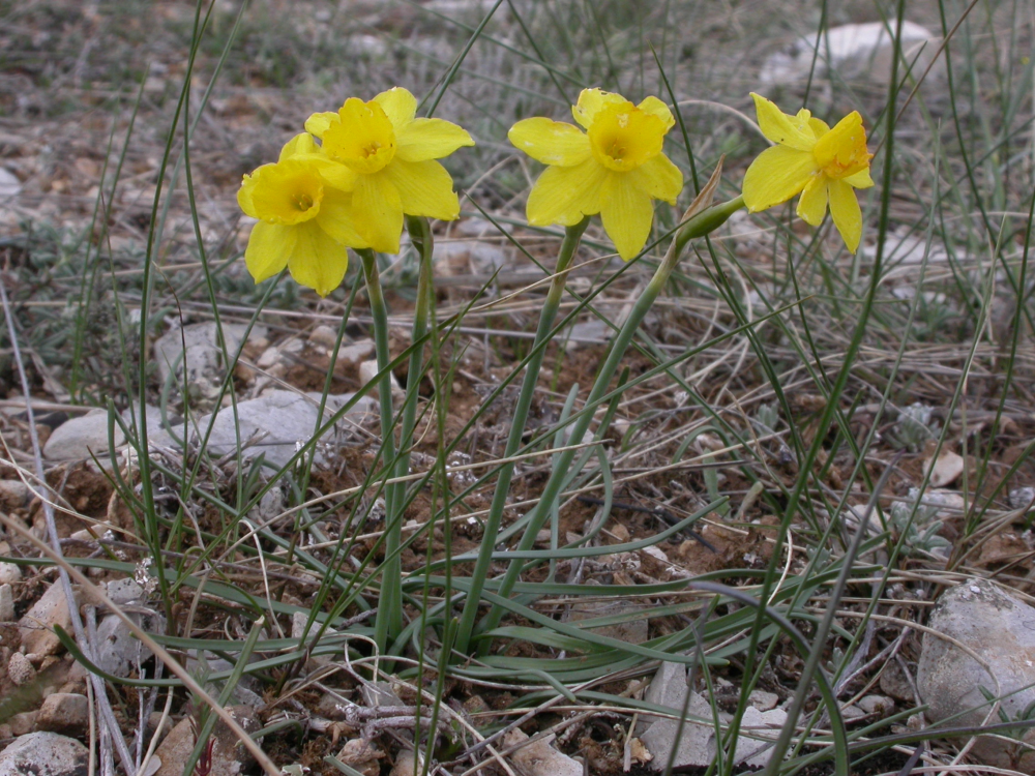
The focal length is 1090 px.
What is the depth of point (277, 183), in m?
0.183
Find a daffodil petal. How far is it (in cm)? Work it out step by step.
Pixel: (626, 215)
Edges: (618, 174), (633, 256)
Size in pixels = √((633 - 618)² + (256 - 174)²) = 83 px
Physical size ≈ 1.4 cm
Depth = focal length × physical size / size in pixels = 1090 × 1.4 / 83 = 18.4 cm
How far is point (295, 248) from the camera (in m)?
0.191
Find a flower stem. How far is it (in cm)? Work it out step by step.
Pixel: (601, 389)
Edges: (480, 650), (738, 197)
Size in pixels = √((738 - 480)² + (650 - 197)²) = 521 px
Physical size ≈ 9.8 cm
Depth = focal length × physical size / size in pixels = 1090 × 9.8 / 521 = 20.5 cm
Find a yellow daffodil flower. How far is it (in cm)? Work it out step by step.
Pixel: (602, 166)
Edges: (507, 135), (681, 184)
Size in pixels = √((681 - 507)² + (184 - 135)²) = 181 px
Physical size ≈ 3.1 cm
Depth = focal length × physical size / size in pixels = 1090 × 3.1 / 181 = 18.7 cm
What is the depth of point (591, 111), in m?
0.190
